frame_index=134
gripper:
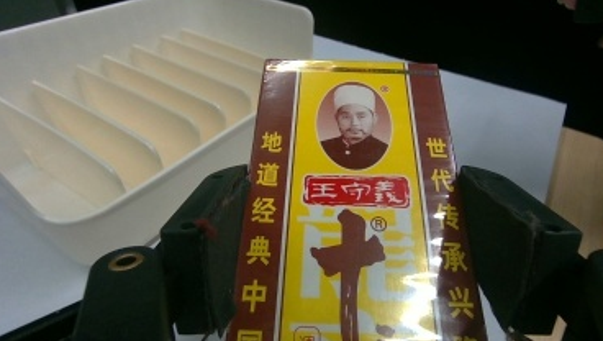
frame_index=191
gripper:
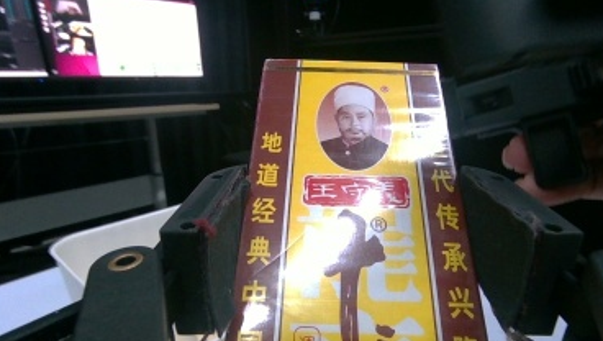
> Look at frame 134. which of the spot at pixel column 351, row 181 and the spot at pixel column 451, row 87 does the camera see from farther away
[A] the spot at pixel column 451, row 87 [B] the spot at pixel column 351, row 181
[A]
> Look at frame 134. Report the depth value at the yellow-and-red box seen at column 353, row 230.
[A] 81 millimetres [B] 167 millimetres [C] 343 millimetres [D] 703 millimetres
[A]
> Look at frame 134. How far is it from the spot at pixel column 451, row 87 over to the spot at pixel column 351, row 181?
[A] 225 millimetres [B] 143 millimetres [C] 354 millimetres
[C]
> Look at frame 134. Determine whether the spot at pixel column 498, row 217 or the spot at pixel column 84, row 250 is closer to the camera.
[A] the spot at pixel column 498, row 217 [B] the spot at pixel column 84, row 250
[A]
